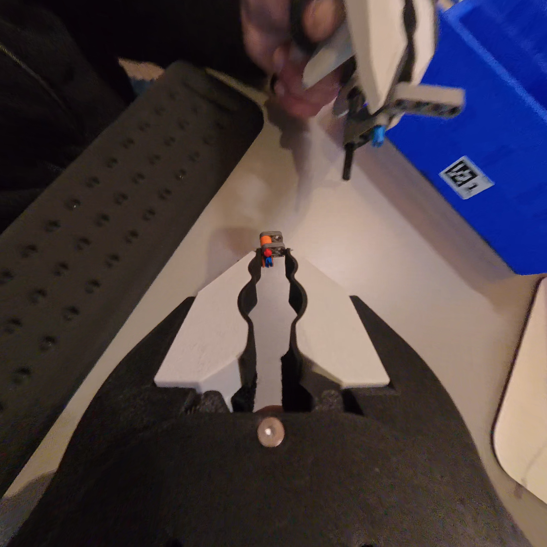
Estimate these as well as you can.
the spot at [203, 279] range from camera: 19.6 centimetres
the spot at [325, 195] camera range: 23.8 centimetres
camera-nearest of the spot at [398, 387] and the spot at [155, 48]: the spot at [398, 387]
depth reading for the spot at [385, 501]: 4.1 centimetres
